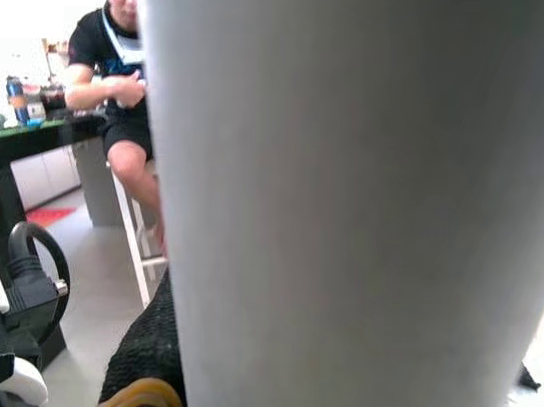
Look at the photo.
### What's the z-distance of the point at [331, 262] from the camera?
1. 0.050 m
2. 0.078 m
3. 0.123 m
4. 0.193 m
1.

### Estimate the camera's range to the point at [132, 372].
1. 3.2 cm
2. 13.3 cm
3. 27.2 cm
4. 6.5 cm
4.

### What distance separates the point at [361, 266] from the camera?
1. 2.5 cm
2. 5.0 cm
2.

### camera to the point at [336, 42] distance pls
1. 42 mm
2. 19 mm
1.

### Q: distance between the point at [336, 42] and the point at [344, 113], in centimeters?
0.7 cm

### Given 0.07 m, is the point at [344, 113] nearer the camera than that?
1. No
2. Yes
2.

